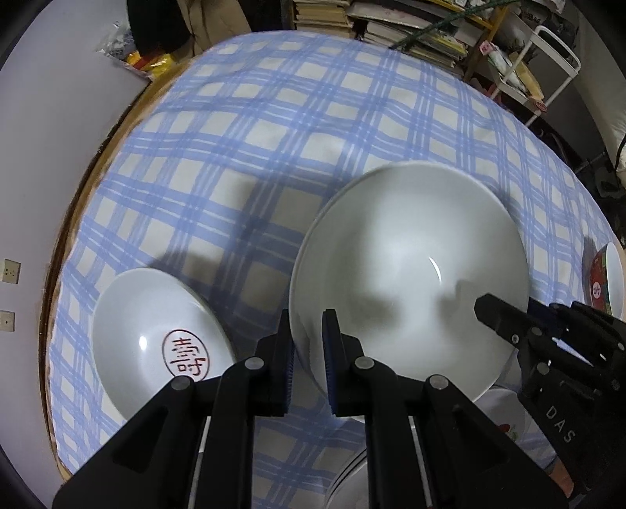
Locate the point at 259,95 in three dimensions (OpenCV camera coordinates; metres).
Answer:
(-0.049, -0.154, 0.194)

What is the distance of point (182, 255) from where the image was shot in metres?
0.161

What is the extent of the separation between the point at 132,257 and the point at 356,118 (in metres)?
0.228

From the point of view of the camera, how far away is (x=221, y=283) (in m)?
0.157

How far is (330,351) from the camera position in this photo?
8.6cm

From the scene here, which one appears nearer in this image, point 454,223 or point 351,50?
point 454,223

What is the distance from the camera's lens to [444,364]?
12.5 cm

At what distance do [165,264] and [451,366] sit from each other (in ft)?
0.693

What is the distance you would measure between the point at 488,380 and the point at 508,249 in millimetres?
76

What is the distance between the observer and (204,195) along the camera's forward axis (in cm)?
16.9

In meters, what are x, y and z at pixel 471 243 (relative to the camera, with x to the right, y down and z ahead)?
(0.102, -0.007, 0.128)

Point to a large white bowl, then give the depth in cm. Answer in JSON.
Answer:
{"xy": [407, 282], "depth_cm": 15.1}

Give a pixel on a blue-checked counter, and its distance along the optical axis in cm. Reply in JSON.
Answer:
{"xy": [273, 156], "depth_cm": 17.5}

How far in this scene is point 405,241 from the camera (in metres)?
0.146

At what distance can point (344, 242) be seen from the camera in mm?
132

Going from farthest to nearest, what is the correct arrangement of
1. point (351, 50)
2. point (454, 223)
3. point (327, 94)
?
1. point (351, 50)
2. point (327, 94)
3. point (454, 223)

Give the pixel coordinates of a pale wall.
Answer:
[47, 137]

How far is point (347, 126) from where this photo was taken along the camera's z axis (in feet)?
0.604

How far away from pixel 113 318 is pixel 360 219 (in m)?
0.171

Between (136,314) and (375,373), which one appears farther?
(136,314)
